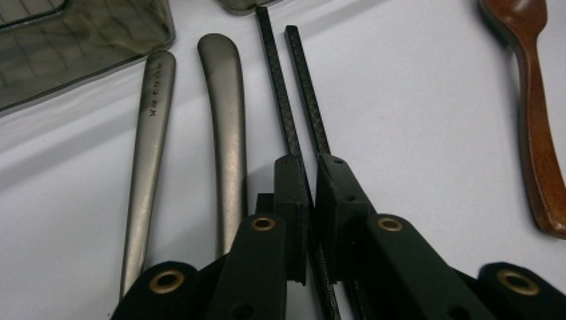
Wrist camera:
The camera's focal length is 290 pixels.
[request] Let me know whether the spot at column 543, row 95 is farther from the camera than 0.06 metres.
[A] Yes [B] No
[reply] A
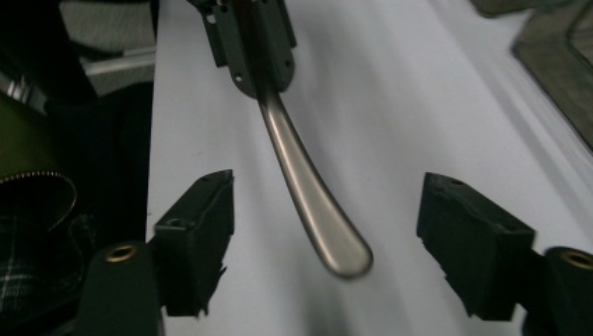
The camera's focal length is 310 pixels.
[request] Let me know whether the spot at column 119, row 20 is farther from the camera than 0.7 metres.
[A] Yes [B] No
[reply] A
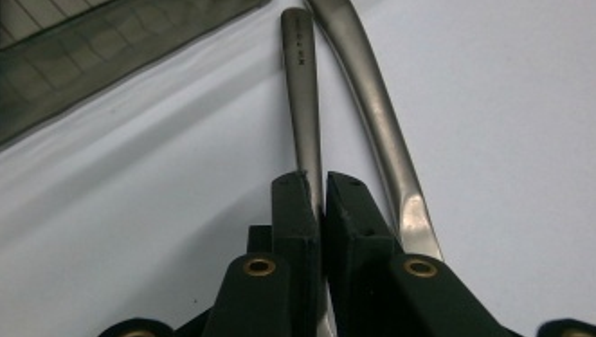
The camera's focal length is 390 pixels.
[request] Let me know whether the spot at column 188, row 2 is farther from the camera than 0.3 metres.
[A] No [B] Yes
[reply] A
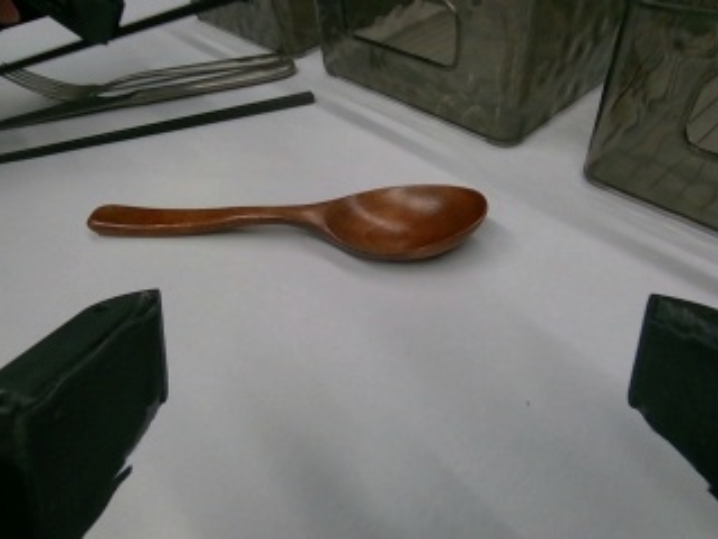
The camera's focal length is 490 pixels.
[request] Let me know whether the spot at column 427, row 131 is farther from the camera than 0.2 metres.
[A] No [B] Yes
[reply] B
